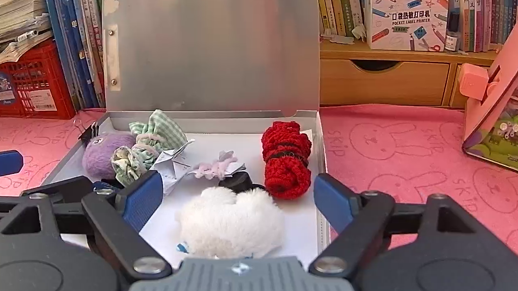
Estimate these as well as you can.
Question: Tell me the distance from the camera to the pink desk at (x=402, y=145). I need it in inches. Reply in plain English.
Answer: Looking through the camera, the pink desk is about 13.7 inches away.

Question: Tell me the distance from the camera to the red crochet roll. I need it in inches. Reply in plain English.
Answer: Looking through the camera, the red crochet roll is about 11.2 inches away.

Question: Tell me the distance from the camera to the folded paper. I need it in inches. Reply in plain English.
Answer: Looking through the camera, the folded paper is about 12.2 inches away.

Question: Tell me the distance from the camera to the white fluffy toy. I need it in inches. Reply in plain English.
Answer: Looking through the camera, the white fluffy toy is about 8.9 inches away.

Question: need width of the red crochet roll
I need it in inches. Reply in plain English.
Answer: The estimated width of the red crochet roll is 1.7 inches.

